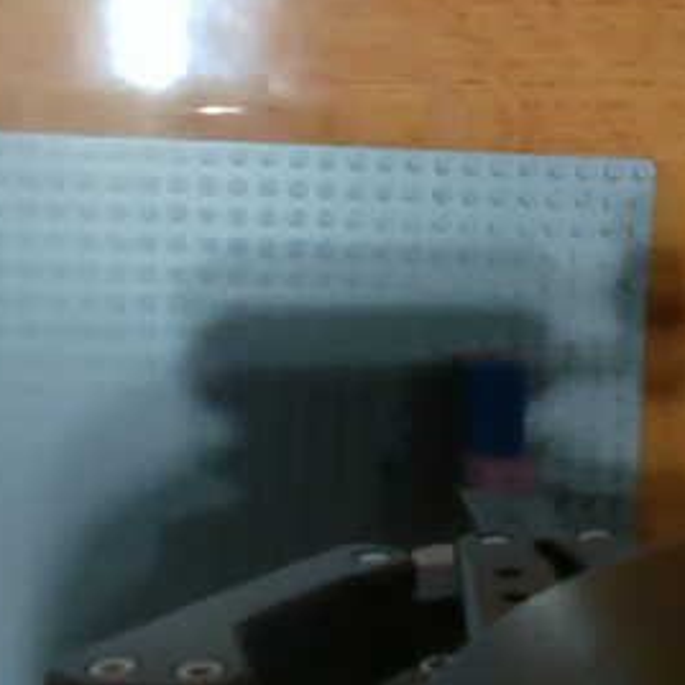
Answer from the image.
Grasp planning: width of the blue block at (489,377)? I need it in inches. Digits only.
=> 0.6
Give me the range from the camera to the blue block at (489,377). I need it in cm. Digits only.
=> 30.1
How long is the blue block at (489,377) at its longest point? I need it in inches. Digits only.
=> 1.0
